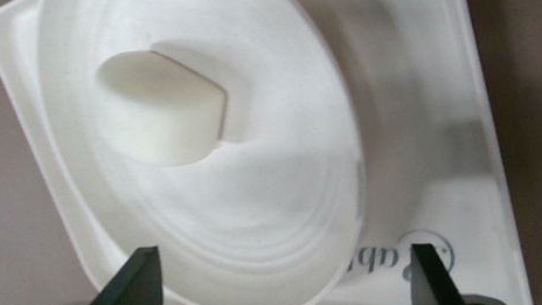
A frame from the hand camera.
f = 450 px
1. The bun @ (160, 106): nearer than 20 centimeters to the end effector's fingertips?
yes
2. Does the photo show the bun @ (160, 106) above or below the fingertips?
above
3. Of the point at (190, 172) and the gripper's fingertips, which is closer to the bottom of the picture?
the gripper's fingertips
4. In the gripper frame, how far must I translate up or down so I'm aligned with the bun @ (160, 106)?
up by 4.8 centimeters
